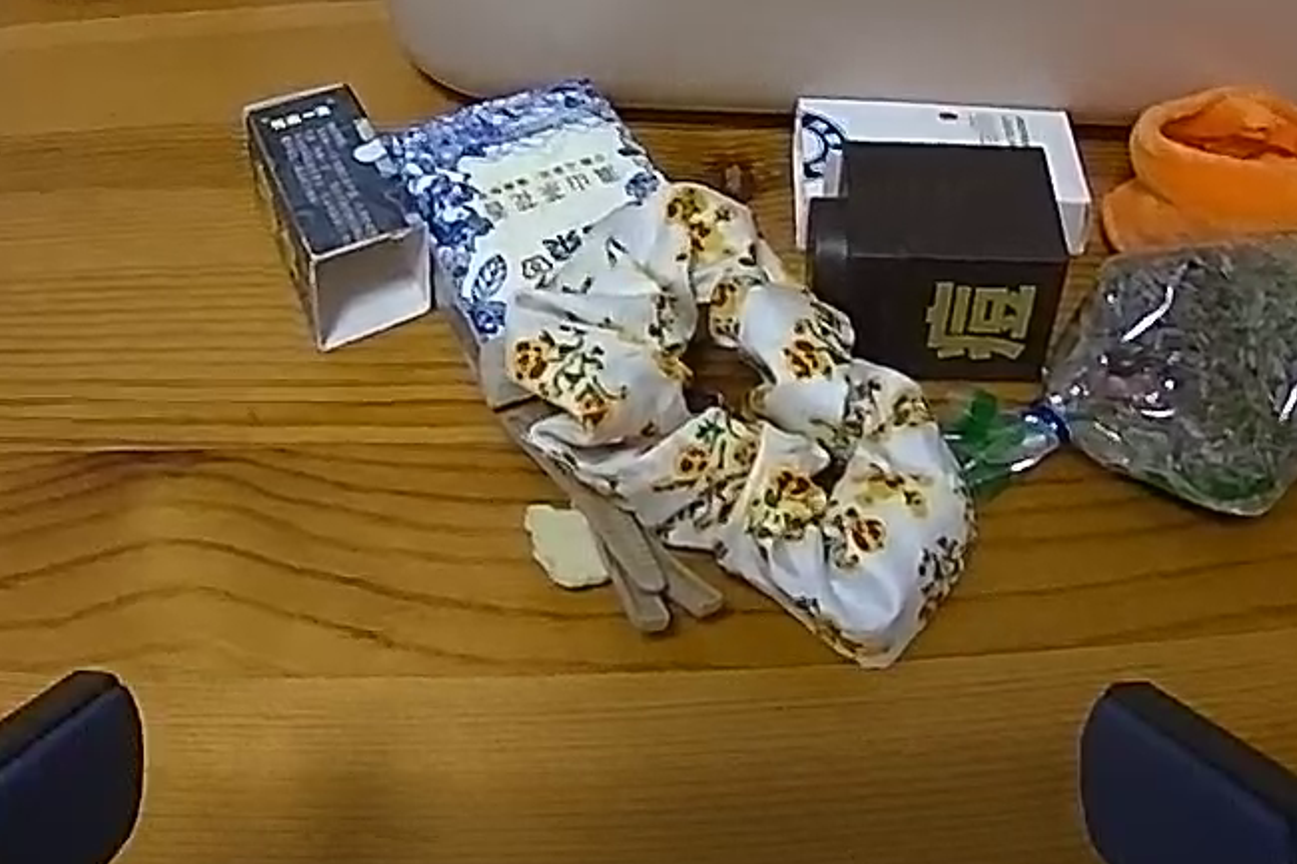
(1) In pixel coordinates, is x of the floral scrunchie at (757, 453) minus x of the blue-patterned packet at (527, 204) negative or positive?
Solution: positive
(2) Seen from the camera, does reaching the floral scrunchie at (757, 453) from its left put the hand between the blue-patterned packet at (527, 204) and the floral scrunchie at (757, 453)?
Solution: yes
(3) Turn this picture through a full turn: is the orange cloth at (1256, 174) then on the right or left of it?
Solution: right
